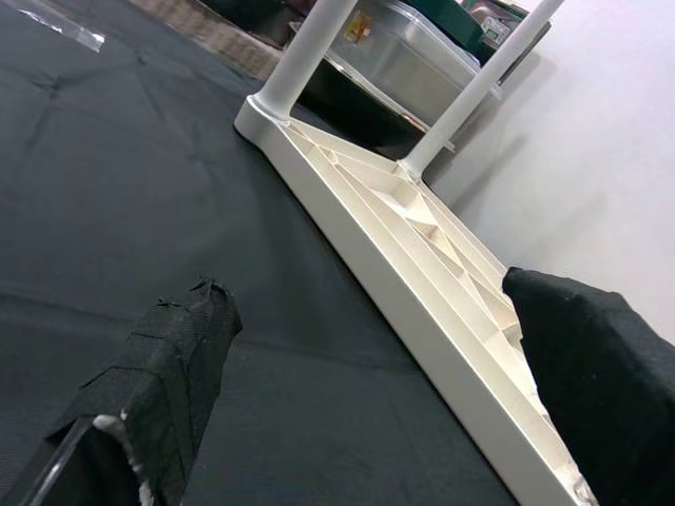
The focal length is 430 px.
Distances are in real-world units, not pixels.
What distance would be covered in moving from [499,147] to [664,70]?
28.4 centimetres

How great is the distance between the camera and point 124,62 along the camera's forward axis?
0.439 metres

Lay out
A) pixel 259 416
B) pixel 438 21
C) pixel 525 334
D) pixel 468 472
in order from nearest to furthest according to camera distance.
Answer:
pixel 525 334
pixel 259 416
pixel 468 472
pixel 438 21

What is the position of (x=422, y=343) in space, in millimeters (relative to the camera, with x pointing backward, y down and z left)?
(-360, 74, -71)

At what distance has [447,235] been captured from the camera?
2.139ft

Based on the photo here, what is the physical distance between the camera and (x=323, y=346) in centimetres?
29.7

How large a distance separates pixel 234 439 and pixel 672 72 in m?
0.850

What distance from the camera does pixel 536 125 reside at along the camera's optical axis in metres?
0.825

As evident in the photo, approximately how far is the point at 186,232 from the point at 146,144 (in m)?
0.104

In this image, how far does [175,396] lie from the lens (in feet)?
0.227

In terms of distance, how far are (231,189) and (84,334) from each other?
0.218 metres

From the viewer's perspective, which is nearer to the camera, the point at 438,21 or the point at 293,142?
the point at 293,142

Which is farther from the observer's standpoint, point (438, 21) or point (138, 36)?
point (438, 21)

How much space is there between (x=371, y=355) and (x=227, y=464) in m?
0.160

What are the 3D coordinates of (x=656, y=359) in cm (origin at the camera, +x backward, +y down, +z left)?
(-6.4, 1.6, -4.9)

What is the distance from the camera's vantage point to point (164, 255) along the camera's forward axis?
0.262m

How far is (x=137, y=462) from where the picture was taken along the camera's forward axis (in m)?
0.060

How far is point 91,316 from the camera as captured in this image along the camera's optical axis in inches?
7.81

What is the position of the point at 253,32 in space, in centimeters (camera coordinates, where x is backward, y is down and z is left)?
(-104.5, -55.6, 20.8)

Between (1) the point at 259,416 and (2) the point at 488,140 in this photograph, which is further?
(2) the point at 488,140

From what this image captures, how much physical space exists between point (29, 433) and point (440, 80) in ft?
2.712

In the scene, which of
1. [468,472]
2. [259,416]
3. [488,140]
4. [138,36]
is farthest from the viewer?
[488,140]

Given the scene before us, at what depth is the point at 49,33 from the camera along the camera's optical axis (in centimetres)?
37.9
